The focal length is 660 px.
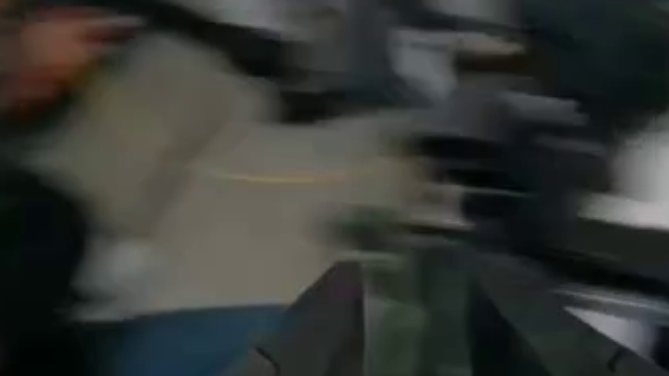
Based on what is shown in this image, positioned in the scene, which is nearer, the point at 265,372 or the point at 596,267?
the point at 265,372

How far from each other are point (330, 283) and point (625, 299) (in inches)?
7.61

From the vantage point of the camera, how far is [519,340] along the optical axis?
3.10 inches

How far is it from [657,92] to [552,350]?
28.0 centimetres

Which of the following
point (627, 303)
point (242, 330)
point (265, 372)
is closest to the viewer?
point (265, 372)

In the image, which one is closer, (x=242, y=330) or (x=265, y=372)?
(x=265, y=372)

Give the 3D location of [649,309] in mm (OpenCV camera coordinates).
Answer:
(120, 46, 245)

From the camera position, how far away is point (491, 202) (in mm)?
289

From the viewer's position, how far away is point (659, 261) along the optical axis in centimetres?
24.3

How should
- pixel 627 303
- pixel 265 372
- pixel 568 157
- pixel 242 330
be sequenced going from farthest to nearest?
pixel 242 330
pixel 568 157
pixel 627 303
pixel 265 372

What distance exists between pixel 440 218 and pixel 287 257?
1.562 metres

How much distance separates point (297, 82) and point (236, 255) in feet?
3.655

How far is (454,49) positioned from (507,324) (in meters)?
0.753

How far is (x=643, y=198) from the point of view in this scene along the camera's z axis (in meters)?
0.606

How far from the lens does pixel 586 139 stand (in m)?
0.288

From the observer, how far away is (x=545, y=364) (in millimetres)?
72

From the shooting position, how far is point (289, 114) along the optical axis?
0.948 metres

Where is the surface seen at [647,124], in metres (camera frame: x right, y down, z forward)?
(0.152, -0.031, 0.313)

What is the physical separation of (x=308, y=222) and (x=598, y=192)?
166.1 centimetres

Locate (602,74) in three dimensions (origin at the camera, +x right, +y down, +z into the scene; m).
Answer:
(0.125, -0.053, 0.300)

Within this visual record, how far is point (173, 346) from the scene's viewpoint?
0.949m

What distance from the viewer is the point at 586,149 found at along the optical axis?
0.286m

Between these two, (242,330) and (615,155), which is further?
(242,330)
